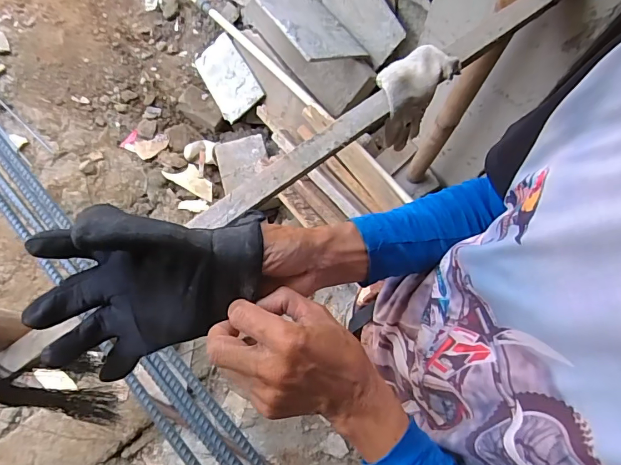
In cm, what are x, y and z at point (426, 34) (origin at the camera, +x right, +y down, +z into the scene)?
(30.2, -51.5, 109.4)

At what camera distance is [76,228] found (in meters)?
0.316

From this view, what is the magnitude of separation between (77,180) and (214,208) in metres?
1.219

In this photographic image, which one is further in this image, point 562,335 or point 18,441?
point 18,441

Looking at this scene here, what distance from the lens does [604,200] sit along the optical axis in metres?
0.239

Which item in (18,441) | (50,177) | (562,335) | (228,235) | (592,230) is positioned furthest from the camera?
(50,177)

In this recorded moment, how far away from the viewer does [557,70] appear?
2.887 feet

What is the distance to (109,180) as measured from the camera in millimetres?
1614

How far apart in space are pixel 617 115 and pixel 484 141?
3.250 feet

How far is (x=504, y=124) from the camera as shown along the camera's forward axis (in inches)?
42.69

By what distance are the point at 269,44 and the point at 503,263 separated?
1.516m

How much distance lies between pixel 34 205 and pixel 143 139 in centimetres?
114.1

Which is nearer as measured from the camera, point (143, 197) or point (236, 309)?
point (236, 309)

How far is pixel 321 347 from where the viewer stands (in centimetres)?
32.0

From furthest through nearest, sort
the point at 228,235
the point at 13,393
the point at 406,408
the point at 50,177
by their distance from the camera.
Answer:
the point at 50,177, the point at 13,393, the point at 406,408, the point at 228,235

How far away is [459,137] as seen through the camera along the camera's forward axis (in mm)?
1255

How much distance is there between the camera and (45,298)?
351 mm

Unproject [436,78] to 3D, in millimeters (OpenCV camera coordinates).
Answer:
(200, -243, 665)

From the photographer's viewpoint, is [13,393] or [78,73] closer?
[13,393]

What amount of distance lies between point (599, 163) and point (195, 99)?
1.717 meters

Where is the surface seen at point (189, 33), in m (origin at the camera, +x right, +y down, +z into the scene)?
(-0.530, -0.874, 1.850)

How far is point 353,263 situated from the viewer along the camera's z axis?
0.413m

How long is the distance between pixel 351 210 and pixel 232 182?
52.1 centimetres
